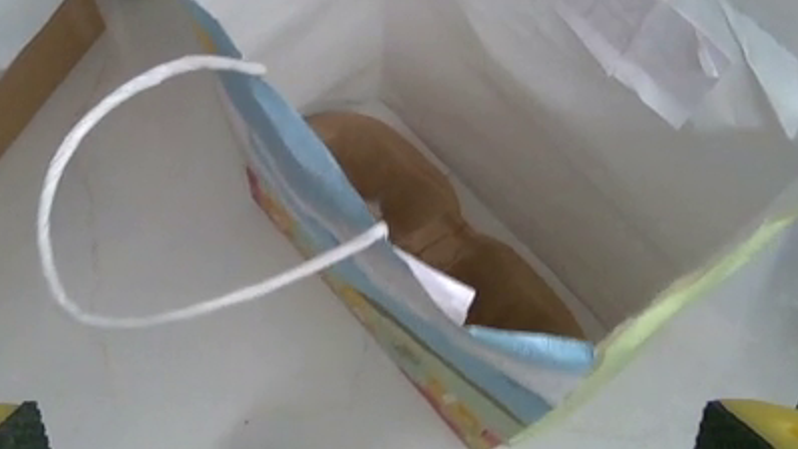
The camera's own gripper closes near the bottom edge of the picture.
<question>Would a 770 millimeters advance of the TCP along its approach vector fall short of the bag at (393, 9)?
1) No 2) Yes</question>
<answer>1) No</answer>
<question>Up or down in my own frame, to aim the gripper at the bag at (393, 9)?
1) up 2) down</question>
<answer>2) down</answer>
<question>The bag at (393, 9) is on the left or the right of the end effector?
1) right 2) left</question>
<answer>1) right</answer>
